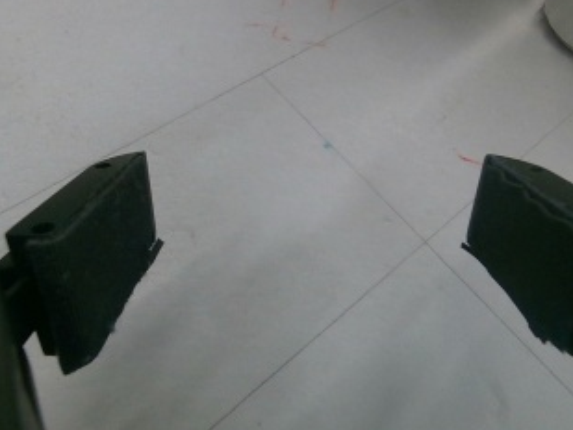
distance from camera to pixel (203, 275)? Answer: Around 12.7 centimetres
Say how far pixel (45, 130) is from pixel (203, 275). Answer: Around 8.0 centimetres
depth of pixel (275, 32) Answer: Around 17.6 centimetres
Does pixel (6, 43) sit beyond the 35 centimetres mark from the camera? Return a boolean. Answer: False
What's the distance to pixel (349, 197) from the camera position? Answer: Around 14.4 centimetres
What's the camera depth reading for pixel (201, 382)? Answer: Around 11.3 centimetres
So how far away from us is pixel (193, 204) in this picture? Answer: Around 13.7 centimetres
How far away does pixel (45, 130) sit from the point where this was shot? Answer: Around 14.4 centimetres
